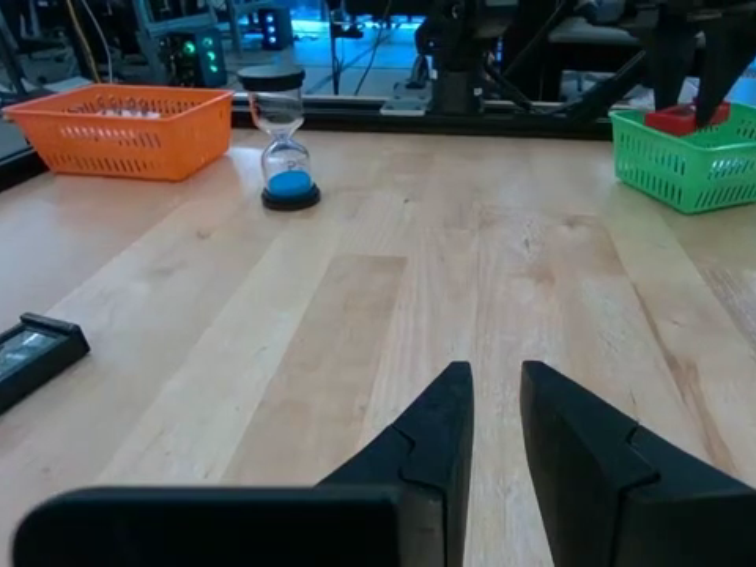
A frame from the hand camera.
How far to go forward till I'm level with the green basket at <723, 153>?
28 centimeters
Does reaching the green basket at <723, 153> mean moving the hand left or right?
right
